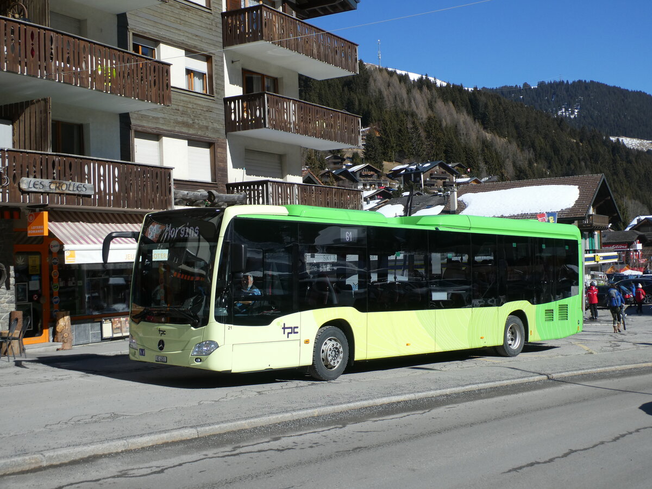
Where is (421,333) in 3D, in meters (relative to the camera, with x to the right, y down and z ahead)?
(1.83, 1.72, 13.88)

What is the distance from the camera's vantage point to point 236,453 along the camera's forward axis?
7.30 metres

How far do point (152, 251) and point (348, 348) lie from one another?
3.70 m

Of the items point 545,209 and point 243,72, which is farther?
point 545,209

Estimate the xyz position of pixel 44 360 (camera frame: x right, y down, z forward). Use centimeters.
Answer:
(-619, 255, 1589)

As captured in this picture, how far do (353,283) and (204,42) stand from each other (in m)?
14.2

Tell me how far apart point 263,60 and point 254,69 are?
1.79ft

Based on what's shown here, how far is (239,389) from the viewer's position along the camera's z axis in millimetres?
11305

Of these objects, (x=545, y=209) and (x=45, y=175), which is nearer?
(x=45, y=175)

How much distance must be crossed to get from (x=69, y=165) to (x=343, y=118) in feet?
40.9

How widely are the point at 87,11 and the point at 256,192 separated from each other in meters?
7.44

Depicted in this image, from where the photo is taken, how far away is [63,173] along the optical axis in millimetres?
17812

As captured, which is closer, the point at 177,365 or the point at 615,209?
the point at 177,365

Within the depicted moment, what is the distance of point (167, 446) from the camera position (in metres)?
7.62

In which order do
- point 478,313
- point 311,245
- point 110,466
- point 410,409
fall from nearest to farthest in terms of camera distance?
point 110,466, point 410,409, point 311,245, point 478,313

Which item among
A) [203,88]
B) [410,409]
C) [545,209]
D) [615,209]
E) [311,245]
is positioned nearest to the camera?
[410,409]

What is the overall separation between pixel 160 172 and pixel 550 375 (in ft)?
40.3

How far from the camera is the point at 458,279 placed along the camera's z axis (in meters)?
14.8

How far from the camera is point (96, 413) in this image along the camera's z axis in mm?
9219

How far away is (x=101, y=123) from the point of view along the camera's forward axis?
67.2 ft

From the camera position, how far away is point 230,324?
35.4 ft

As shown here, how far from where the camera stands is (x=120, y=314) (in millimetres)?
21203

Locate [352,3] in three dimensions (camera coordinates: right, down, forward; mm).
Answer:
(1069, -9772, 29281)
